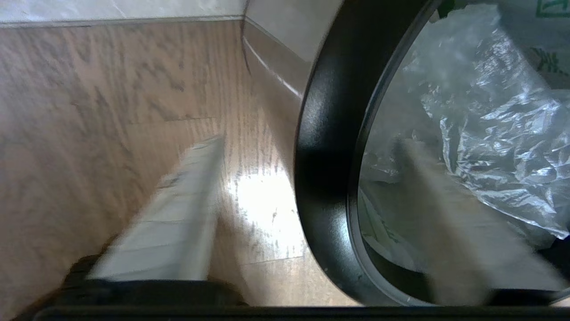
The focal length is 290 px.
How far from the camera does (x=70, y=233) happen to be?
0.471m

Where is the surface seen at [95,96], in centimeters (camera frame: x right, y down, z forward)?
(-25.6, -8.5, 37.9)

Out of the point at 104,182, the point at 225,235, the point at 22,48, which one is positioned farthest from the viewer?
the point at 225,235

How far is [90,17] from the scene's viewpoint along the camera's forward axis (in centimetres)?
33.8

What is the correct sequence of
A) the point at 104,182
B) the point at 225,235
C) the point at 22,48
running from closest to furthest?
the point at 22,48
the point at 104,182
the point at 225,235

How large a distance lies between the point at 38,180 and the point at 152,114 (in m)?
0.203

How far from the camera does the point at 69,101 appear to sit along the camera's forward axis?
376 millimetres

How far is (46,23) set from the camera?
33.3 cm

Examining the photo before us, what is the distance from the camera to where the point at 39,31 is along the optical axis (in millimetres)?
336

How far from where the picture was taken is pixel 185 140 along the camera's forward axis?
42.8cm

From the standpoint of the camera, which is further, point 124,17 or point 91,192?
point 91,192

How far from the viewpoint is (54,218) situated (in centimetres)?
45.4

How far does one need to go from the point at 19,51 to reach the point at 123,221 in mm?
273

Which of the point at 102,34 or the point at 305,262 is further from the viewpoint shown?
the point at 305,262

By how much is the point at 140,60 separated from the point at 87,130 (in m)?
0.129

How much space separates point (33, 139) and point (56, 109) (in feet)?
0.196

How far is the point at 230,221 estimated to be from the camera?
51.1cm

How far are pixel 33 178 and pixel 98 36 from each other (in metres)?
0.238

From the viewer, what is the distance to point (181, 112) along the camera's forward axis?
40.7 cm

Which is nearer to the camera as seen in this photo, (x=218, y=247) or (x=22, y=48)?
(x=22, y=48)

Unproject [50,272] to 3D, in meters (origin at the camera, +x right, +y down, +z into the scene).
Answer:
(-0.419, 0.198, 0.501)

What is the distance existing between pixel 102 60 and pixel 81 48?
0.025 meters

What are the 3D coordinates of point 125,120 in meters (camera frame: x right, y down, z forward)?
(-0.227, -0.057, 0.399)
